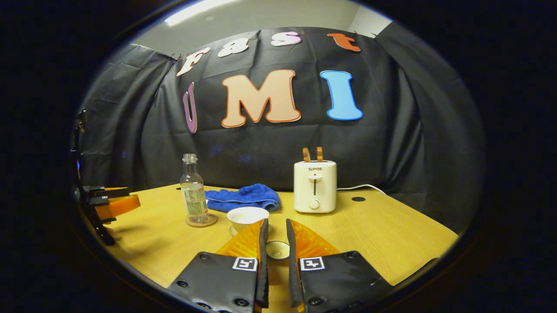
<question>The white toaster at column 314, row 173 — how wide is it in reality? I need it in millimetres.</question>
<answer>roughly 125mm</answer>
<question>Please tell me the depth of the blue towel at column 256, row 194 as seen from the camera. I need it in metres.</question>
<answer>roughly 0.462m</answer>
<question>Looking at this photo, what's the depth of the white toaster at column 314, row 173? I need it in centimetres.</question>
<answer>roughly 36.7cm</answer>
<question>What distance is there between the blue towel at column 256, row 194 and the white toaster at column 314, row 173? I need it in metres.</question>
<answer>roughly 0.221m</answer>
